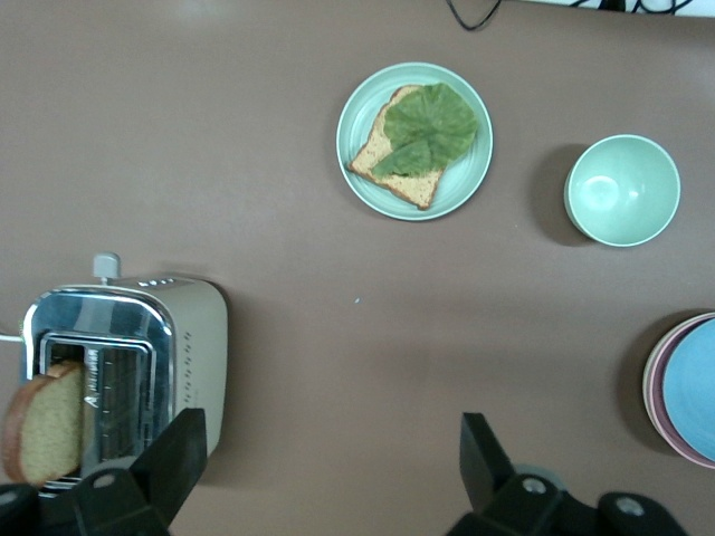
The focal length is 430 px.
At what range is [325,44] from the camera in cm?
56.4

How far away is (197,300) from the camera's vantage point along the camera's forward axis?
1.622 ft

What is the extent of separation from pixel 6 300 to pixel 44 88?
0.292 metres

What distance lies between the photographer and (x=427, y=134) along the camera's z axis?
0.541 m

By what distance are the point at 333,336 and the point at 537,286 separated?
0.923 feet

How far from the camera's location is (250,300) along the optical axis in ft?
1.916

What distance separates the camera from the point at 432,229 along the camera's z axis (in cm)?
57.4

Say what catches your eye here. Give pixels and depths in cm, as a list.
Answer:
- bread slice (46, 420): 39.3 cm

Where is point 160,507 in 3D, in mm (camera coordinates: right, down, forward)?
(-55, 65, 118)

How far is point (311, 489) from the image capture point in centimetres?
59.7

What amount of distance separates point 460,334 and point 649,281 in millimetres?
261

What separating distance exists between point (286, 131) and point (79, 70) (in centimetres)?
28.7

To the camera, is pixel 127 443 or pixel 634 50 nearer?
pixel 127 443

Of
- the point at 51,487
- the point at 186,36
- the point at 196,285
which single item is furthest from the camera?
the point at 186,36

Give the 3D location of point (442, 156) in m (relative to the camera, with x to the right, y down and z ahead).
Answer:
(0.103, -0.146, 0.544)

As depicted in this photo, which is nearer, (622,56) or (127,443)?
(127,443)

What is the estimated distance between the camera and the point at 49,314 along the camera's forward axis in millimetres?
413

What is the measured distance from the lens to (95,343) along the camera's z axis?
411mm
